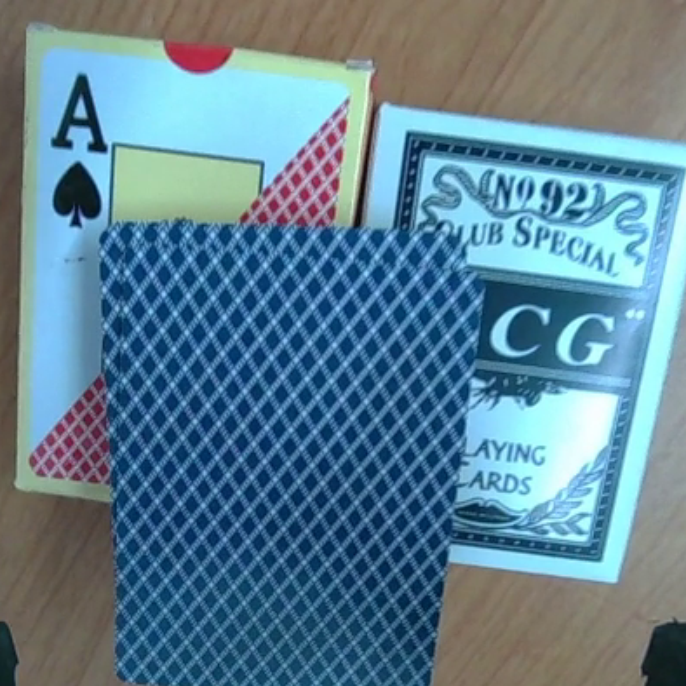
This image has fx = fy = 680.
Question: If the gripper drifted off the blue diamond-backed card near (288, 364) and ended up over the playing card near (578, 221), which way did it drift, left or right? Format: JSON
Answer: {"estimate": "right"}

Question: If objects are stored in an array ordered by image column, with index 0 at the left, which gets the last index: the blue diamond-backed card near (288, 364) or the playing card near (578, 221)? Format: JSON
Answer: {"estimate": "the playing card"}

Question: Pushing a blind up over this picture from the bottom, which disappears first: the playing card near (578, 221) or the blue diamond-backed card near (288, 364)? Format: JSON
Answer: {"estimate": "the blue diamond-backed card"}

